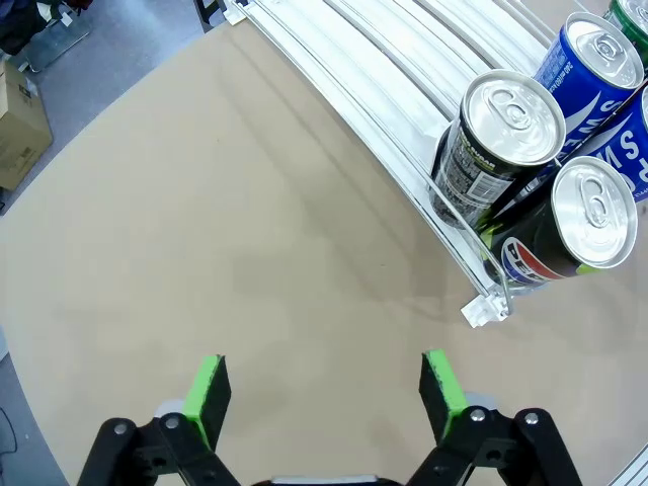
What's the range from the camera to the surface at x=403, y=65?
Answer:
about 285 millimetres
Give me the depth of the bare table located at x=204, y=204.
Answer:
about 287 millimetres
Is the surface at x=37, y=99 at a shallower depth than the blue cans located at x=596, y=61?
Answer:
nope
